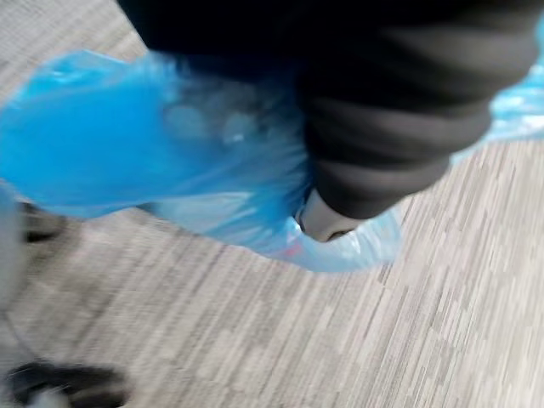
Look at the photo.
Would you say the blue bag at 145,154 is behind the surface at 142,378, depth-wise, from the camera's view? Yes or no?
no

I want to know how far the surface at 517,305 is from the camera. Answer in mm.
1478 mm

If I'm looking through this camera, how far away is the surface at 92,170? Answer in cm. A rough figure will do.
10 cm

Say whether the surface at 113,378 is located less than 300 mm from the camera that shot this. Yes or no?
no

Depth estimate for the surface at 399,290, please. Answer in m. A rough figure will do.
0.91 m

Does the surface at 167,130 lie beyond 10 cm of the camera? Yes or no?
no

